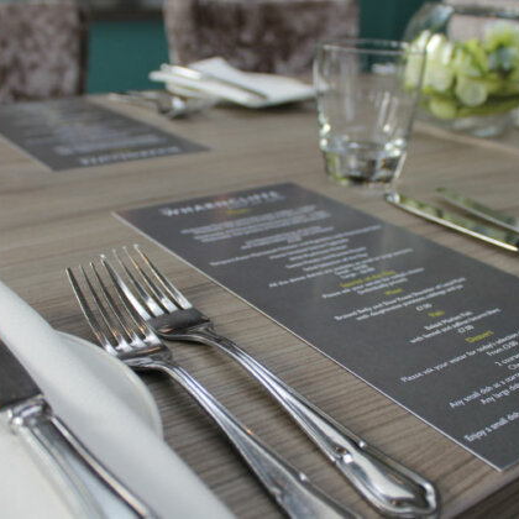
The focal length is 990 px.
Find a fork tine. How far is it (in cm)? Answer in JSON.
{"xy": [90, 314], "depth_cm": 48.1}
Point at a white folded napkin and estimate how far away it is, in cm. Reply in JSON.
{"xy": [239, 77], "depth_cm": 90.3}
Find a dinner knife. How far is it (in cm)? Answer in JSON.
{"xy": [211, 78], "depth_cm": 88.1}
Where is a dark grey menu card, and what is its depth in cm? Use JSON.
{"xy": [82, 135], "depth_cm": 75.4}
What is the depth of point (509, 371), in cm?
46.4
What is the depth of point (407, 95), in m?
0.660
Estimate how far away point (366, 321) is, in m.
0.493
